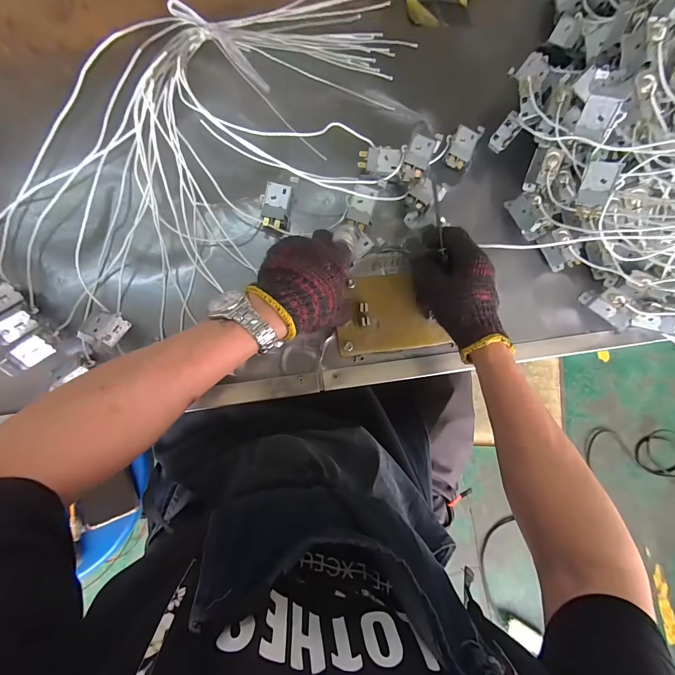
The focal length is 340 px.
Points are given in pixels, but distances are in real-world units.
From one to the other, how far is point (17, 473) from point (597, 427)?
1604 mm

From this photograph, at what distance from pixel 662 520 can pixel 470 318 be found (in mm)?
1473

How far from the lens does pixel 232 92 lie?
453 mm

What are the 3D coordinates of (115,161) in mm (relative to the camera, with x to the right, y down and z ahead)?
(-271, -216, 414)

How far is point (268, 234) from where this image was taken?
45.2 centimetres

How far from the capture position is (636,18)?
0.395m

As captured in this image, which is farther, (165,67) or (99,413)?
(165,67)

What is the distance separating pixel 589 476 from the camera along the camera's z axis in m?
0.298

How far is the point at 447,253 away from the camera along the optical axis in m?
0.386

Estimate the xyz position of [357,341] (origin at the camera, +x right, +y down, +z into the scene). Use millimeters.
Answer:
(25, 5, 433)

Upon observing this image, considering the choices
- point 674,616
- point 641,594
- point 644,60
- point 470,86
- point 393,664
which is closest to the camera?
point 393,664

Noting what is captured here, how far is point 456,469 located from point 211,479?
1.166 ft

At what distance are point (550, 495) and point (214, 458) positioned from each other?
14.40 inches

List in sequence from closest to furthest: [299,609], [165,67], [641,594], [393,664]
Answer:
[393,664] < [299,609] < [641,594] < [165,67]

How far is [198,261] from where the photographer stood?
408 millimetres

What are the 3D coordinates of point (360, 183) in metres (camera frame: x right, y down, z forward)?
(0.029, -0.192, 0.421)

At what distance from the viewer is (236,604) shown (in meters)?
0.201

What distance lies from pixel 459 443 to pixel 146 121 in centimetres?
61.3

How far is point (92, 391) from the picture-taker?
0.234m

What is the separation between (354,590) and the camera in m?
0.256

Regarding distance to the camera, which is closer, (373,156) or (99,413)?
(99,413)

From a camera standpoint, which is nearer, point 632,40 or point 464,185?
point 632,40

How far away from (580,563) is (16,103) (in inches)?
30.47
